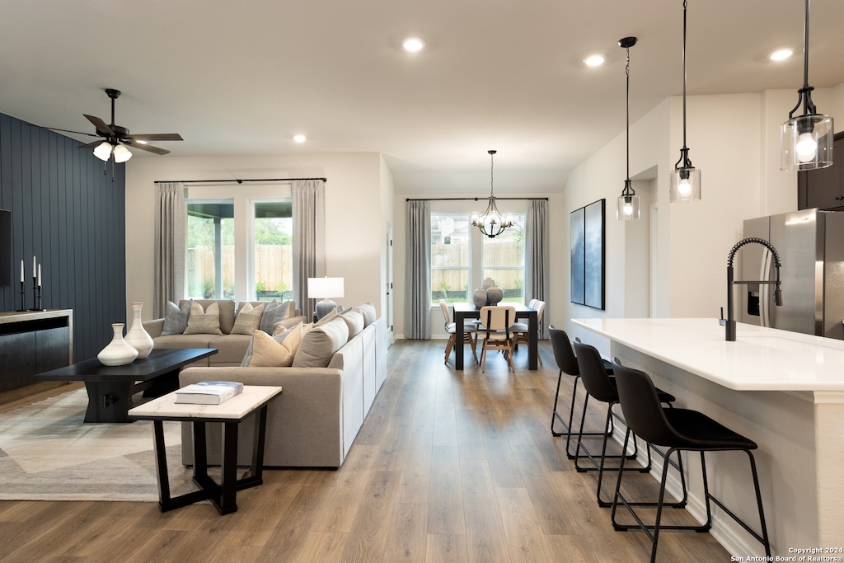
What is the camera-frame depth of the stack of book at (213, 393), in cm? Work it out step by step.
Edges: (175, 392), (241, 392)
Physical size parallel to the image plane: about 33.0 cm
Size in pixels = 241 - 175 = 66 px
Focal length: about 480 px
Distance = focal length * physical size / size in pixels = 480 * 33.0 / 66 = 240.0 cm
